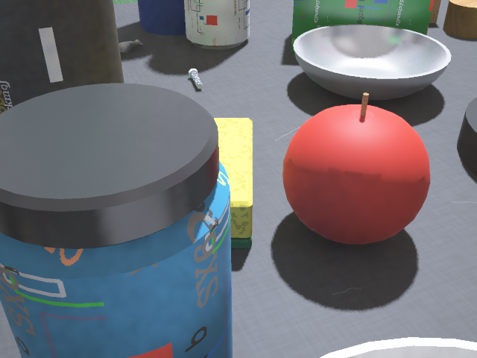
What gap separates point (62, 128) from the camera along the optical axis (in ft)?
0.469

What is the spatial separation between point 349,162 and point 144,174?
0.120 m

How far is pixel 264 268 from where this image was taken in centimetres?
24.6

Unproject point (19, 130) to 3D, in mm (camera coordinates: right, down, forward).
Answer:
(-60, -13, 142)

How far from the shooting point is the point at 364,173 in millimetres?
220

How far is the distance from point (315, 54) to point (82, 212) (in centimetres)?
35.4

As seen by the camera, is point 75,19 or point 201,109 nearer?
point 201,109

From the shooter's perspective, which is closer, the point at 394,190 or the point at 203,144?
the point at 203,144

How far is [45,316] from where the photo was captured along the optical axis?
5.23 inches

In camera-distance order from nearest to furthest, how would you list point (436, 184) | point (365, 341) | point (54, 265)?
point (54, 265), point (365, 341), point (436, 184)

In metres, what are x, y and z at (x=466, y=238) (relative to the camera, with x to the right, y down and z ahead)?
(0.116, 0.030, 0.264)

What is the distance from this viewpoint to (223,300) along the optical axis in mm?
161

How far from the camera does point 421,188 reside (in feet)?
0.757

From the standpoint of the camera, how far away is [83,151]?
133 millimetres

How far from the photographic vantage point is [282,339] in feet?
0.695

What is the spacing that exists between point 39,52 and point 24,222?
0.150 meters

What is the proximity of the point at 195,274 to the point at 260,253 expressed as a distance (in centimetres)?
11.8
